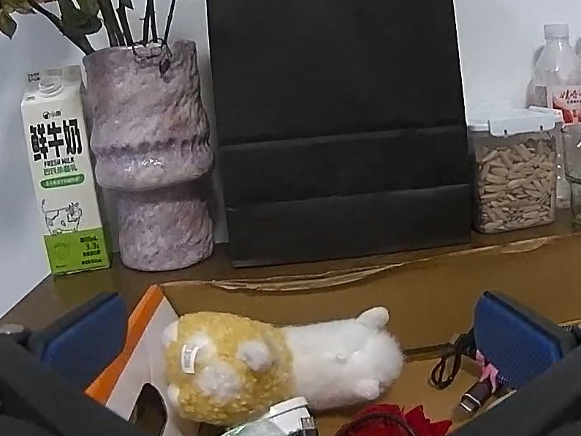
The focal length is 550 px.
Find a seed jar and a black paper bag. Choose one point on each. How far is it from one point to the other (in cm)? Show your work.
Seed jar: pixel (514, 173), depth ≈ 56.2 cm
Black paper bag: pixel (339, 104), depth ≈ 55.1 cm
Gap across the image ≈ 20.5 cm
Depth gap = 56.2 − 55.1 = 1.1 cm
Straight-line distance = √(gap across the image² + depth gap²) = √(20.5² + 1.1²) = 20.5 cm
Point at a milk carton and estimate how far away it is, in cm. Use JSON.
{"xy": [62, 175], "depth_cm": 57.4}
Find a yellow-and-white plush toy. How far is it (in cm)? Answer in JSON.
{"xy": [277, 362], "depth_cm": 24.1}
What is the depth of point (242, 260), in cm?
56.7
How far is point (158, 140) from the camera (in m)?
0.542
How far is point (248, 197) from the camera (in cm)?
56.1
